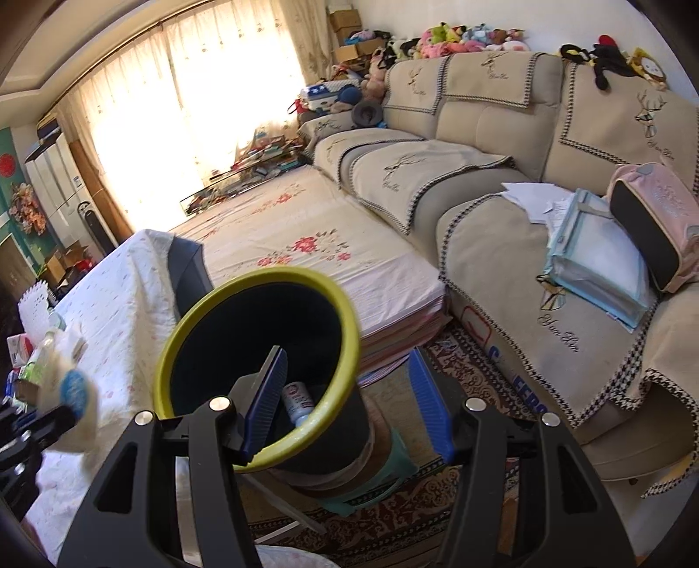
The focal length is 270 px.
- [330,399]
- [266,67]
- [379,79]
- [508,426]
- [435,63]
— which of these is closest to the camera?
[508,426]

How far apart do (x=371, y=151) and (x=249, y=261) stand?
2.756ft

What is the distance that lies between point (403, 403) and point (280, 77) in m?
2.885

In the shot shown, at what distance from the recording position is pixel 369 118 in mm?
1752

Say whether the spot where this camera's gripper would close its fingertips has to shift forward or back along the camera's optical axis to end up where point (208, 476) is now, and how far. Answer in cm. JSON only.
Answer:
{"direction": "back", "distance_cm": 8.2}

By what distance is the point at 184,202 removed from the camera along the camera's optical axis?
2285mm

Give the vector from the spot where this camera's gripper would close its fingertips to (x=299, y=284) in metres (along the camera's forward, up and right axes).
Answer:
(0.173, 0.038, -0.055)

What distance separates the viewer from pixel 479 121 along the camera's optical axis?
99.7 cm

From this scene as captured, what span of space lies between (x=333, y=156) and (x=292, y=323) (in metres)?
1.433

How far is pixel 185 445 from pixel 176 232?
8.431 ft

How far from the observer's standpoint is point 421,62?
48.95 inches

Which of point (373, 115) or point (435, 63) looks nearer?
point (435, 63)

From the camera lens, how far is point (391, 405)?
2.645 ft

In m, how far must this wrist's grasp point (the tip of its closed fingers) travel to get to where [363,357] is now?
0.760

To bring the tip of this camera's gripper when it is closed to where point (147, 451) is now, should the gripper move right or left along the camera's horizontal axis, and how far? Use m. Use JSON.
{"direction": "left", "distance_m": 0.057}

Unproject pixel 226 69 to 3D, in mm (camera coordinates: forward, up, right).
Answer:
(1769, 2089, -1171)

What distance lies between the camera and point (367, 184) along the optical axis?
114.4cm

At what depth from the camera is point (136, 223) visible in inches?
87.04

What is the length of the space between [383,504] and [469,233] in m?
0.800

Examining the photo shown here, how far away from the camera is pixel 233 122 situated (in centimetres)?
215.9

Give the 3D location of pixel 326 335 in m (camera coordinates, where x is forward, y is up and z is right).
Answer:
(0.314, -0.059, -0.025)

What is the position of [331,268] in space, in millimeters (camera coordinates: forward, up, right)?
(1079, 66, -61)

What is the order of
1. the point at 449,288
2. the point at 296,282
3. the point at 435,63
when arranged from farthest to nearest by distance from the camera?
the point at 435,63 > the point at 449,288 > the point at 296,282

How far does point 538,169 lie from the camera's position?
0.814 metres

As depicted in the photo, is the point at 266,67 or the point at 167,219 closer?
the point at 266,67

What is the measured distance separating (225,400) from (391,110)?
2.088 metres
